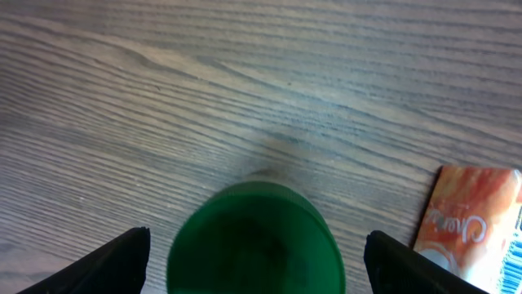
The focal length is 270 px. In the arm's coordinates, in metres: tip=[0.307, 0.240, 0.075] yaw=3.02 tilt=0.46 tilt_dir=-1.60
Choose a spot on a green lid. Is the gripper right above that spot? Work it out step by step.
Green lid: at (254, 246)
Going straight down, the gripper lands at: (258, 243)
Offset right in the picture ≈ 0.000 m
Offset up in the picture ≈ 0.001 m
Picture right, in the arm's axes = (cos(yaw), sin(yaw)) = (cos(3.02), sin(3.02)) = (-0.993, 0.121)
Picture up, in the arm's axes = (-sin(yaw), cos(yaw)) = (-0.121, -0.993)
Move = offset right × picture right + offset up × picture up = 0.000 × (-0.993, 0.121) + 0.001 × (-0.121, -0.993) = (0.000, -0.001) m
New position = tip + move = (0.307, 0.240) + (0.000, -0.001) = (0.307, 0.239) m
Length of the move = √(0.000² + (-0.001)²) = 0.001 m
Lined up (within 0.02 m)? 0.001 < 0.02, so yes
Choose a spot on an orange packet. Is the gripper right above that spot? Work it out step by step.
Orange packet: at (470, 233)
Going straight down, the gripper lands at: (258, 243)
Offset right in the picture ≈ 0.103 m
Offset up in the picture ≈ -0.007 m (measured parallel to the ground, though from here the point appears above the landing spot)
Picture right, in the arm's axes = (cos(yaw), sin(yaw)) = (cos(3.02), sin(3.02)) = (-0.993, 0.121)
Picture up, in the arm's axes = (-sin(yaw), cos(yaw)) = (-0.121, -0.993)
Move = offset right × picture right + offset up × picture up = 0.103 × (-0.993, 0.121) + (-0.007) × (-0.121, -0.993) = (-0.101, 0.019) m
New position = tip + move = (0.307, 0.240) + (-0.101, 0.019) = (0.206, 0.259) m
Length of the move = √((-0.101)² + 0.019²) = 0.103 m
Lined up (within 0.02 m)? 0.103 ≥ 0.02, so no
